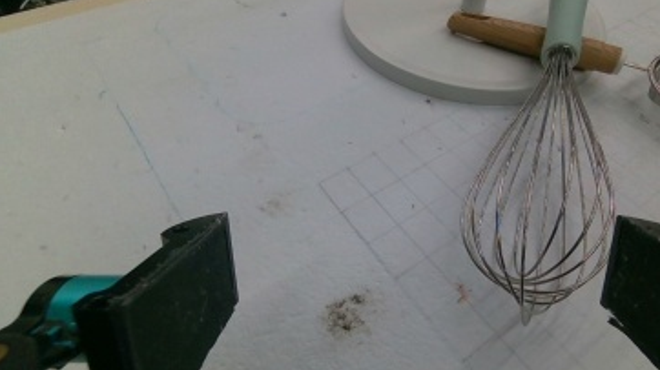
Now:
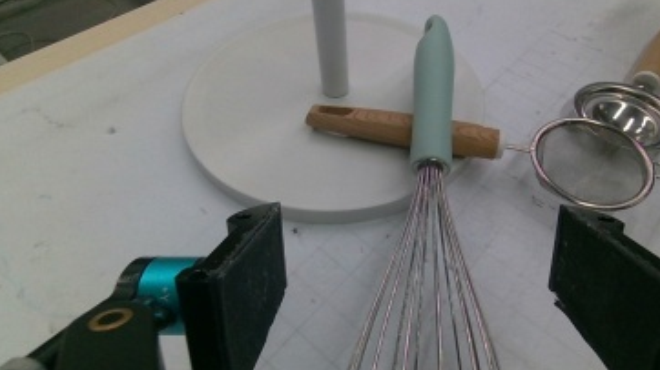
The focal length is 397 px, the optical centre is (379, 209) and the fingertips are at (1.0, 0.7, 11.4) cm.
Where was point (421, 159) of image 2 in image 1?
[553, 45]
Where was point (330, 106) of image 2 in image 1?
[470, 14]
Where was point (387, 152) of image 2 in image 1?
[516, 57]
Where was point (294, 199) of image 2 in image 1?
[432, 75]
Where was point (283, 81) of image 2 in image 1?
out of view
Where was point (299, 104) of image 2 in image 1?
[440, 15]
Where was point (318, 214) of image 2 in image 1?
[450, 88]
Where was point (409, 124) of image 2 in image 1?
[541, 32]
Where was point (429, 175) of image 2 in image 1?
[559, 62]
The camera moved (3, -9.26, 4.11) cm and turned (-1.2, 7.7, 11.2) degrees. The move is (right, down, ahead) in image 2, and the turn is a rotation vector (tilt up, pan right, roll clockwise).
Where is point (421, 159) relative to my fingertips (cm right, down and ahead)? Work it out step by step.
Match in image 1: (553, 45)
Lens distortion: small
With the camera's turn undone = (553, 45) rotated by (1.2, -7.7, -11.2) degrees = (460, 18)
Disparity in y = 18 - 159 = -141 px
Pixels from centre = 18 - 209 = -191 px
Depth = (focal length * move down - pixels from centre * move ahead) / disparity = (397 * (-9.26) - (-191) * 4.11) / (-141) = (-3676.22 - (-785.01)) / (-141) = -2891.21 / (-141) = 20.5 cm
Right of the camera = (x - centre x) * depth / focal length = (421 - 379) * 20.5 / 397 = 2.2 cm
Down from the camera = (y - centre y) * depth / focal length = (159 - 209) * 20.5 / 397 = -2.6 cm
Offset = (right, down, depth) - fingertips = (2.2, -2.6, 20.5) - (1.0, 0.7, 11.4) = (1.2, -3.3, 9.1) cm
Between the fingers? no
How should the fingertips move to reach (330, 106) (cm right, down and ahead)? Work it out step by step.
Match in image 1: (470, 14)
Lens distortion: small
With the camera's turn undone = (470, 14) rotated by (1.2, -7.7, -11.2) degrees = (376, -2)
Disparity in y = -2 - 106 = -108 px
Pixels from centre = -2 - 209 = -211 px
Depth = (focal length * move down - pixels from centre * move ahead) / disparity = (397 * (-9.26) - (-211) * 4.11) / (-108) = (-3676.22 - (-867.21)) / (-108) = -2809.01 / (-108) = 26.0 cm
Right of the camera = (x - centre x) * depth / focal length = (330 - 379) * 26.0 / 397 = -3.2 cm
Down from the camera = (y - centre y) * depth / focal length = (106 - 209) * 26.0 / 397 = -6.7 cm
Offset = (right, down, depth) - fingertips = (-3.2, -6.7, 26.0) - (1.0, 0.7, 11.4) = (-4.2, -7.4, 14.6) cm
Between the fingers? no
